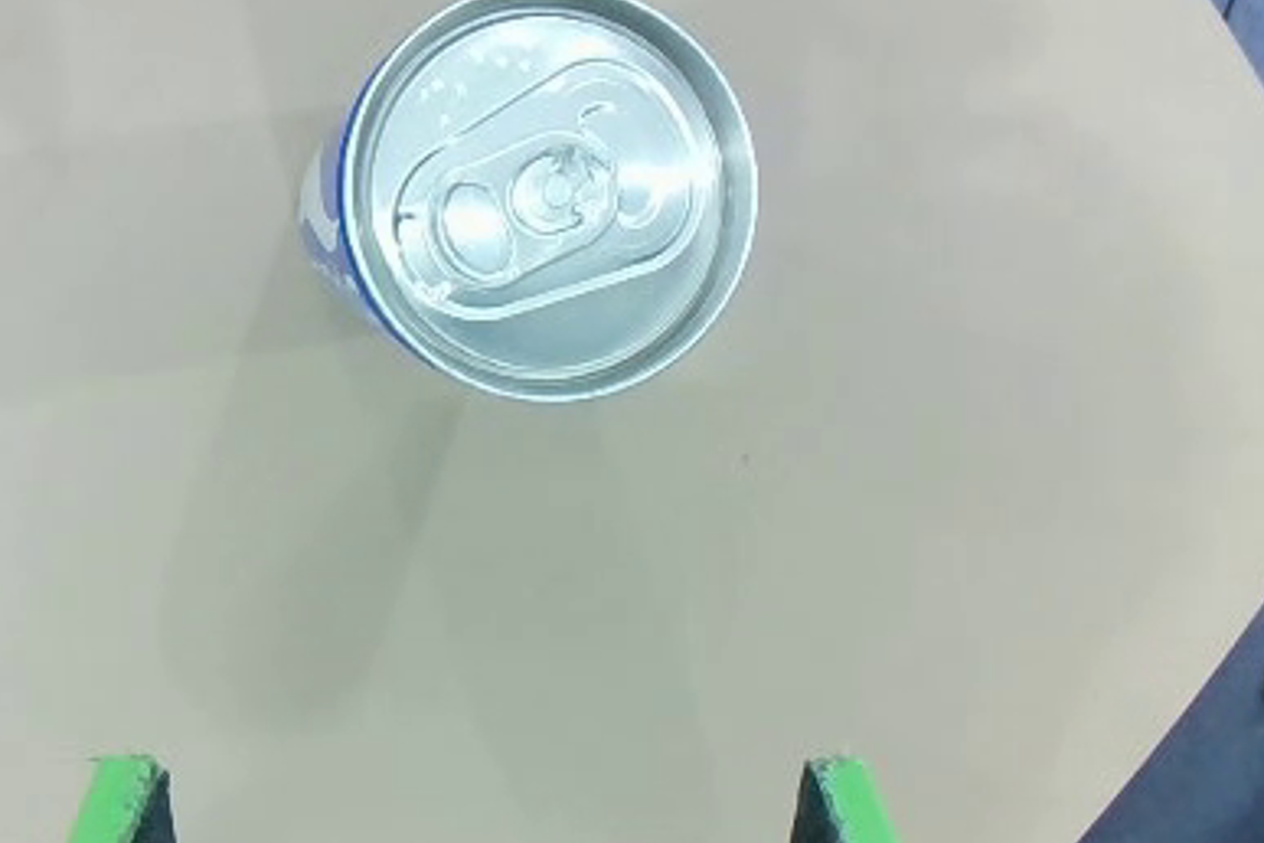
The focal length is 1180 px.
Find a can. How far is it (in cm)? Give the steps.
Location: (530, 200)
Opposite edges: (384, 60), (713, 323)
Apparent span = sqrt((713 - 384)**2 + (323 - 60)**2) = 421 px
Physical span ~ 5.3 cm
Depth = focal length * physical span / apparent span = 1180 * 5.3 / 421 = 14.9 cm
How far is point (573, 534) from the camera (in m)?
0.289
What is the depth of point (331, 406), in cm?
26.9
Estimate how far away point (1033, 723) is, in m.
0.335
